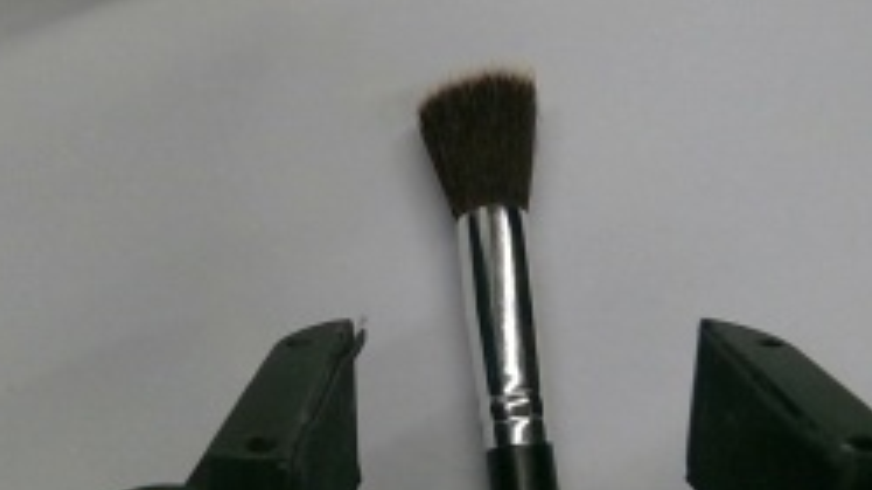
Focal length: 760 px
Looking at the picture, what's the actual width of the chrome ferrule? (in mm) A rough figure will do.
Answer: 11
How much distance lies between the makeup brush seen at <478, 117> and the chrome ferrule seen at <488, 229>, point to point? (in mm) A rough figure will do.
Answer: 26
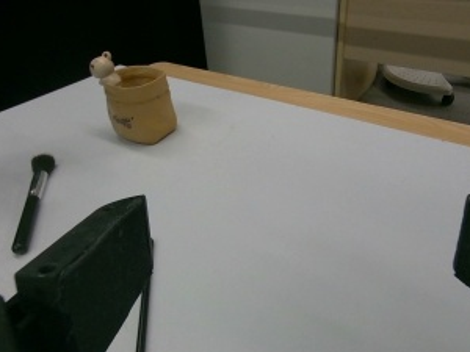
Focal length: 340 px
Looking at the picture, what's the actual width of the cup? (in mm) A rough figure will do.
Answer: 76
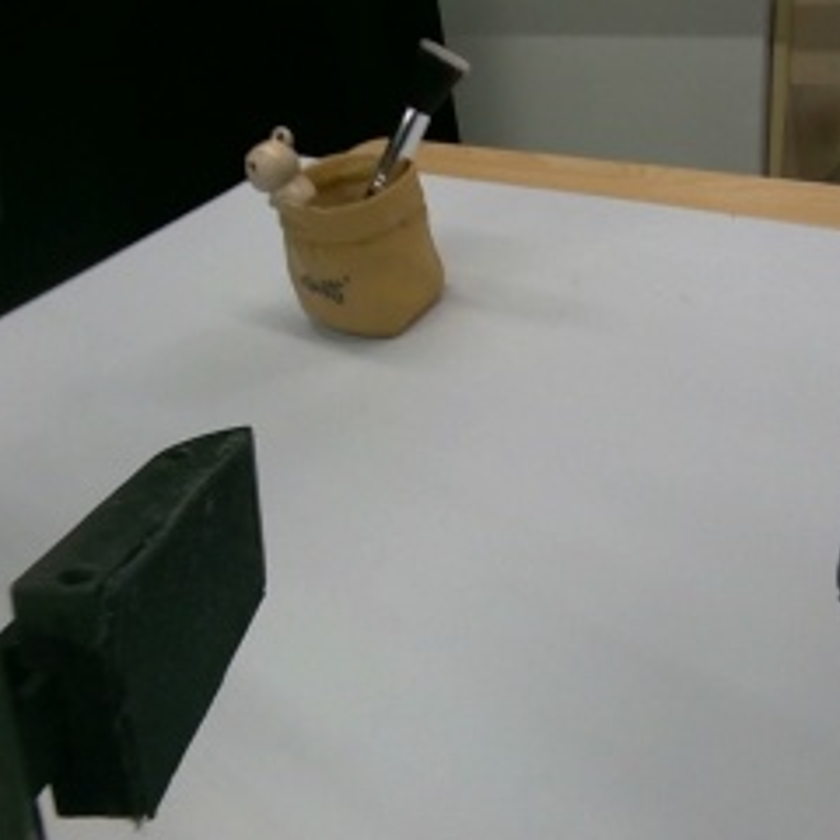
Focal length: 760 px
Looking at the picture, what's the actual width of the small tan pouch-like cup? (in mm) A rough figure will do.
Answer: 78
